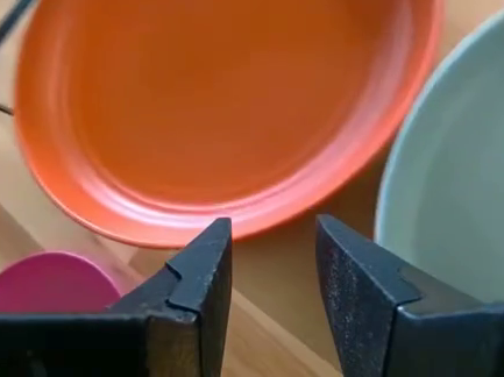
Q: Along the gripper's axis, how far is the orange-red plate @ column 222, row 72 ahead of the jaws? I need it in cm. Format: JSON
A: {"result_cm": 10.2}
Q: Sideways adjustment for the orange-red plate? I need it in cm. Format: JSON Use signs: + is right.
A: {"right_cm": -1.9}
